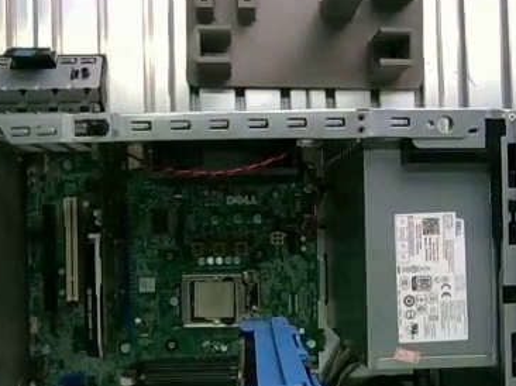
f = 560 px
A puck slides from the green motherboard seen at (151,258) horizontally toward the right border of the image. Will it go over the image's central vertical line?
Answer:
yes
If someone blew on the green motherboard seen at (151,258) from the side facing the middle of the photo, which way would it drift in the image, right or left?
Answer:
left
